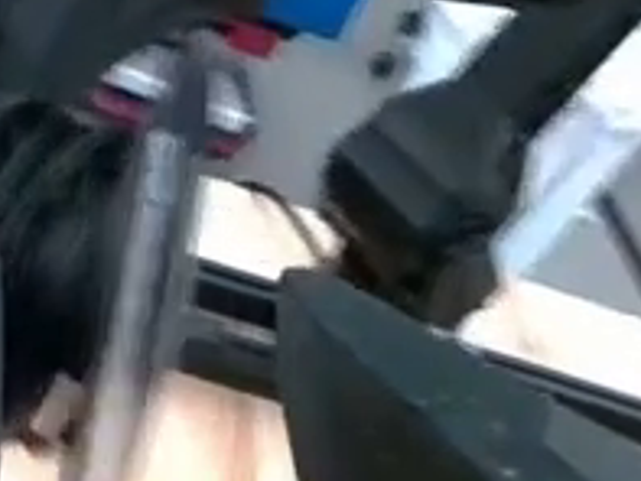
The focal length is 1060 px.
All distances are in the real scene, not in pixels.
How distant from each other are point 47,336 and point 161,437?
0.40 m

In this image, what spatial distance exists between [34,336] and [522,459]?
70mm

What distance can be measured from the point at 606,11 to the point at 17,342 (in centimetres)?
40.3

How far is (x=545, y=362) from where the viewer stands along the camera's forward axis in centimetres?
71.1

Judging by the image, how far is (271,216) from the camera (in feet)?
2.30

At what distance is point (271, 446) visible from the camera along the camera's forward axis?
0.55 meters

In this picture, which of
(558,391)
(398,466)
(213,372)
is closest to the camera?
(398,466)

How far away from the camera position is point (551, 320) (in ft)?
2.48

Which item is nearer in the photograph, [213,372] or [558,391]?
[213,372]

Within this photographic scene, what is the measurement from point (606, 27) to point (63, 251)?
15.67 inches

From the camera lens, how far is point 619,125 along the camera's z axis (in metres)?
1.73

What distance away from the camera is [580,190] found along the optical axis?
1.88 metres

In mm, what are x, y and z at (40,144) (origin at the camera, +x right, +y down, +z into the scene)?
(-36, -12, 134)

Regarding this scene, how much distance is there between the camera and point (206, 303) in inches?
23.30

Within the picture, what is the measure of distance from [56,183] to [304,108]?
2439 millimetres

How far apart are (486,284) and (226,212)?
193 mm

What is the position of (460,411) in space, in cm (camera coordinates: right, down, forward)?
(0.9, 1.2, 8.0)

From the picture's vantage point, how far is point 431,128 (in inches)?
20.03

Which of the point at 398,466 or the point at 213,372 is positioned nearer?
the point at 398,466

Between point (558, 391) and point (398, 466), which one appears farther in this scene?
point (558, 391)

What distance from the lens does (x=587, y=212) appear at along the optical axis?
2789 millimetres

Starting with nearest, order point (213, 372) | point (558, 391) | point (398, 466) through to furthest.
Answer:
point (398, 466) < point (213, 372) < point (558, 391)

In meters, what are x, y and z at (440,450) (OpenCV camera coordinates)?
(0.007, 0.014, 0.077)
